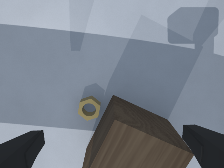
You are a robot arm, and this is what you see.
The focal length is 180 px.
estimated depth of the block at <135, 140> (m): 0.122
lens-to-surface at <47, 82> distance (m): 0.171
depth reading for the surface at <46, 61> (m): 0.167
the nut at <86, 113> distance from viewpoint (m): 0.173
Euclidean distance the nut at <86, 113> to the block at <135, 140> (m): 0.066
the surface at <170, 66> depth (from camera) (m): 0.170
